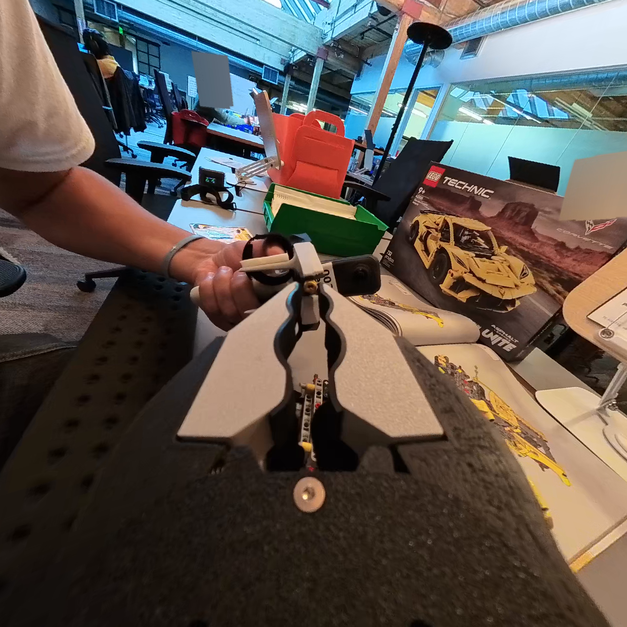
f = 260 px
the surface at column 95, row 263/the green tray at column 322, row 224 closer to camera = the green tray at column 322, row 224
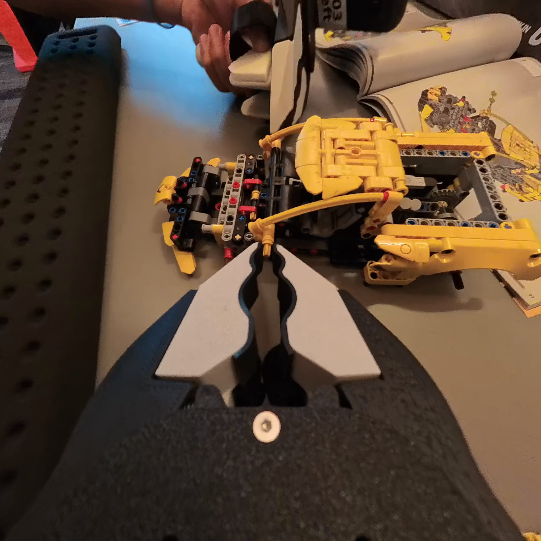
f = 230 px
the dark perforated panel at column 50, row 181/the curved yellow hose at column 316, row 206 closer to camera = the curved yellow hose
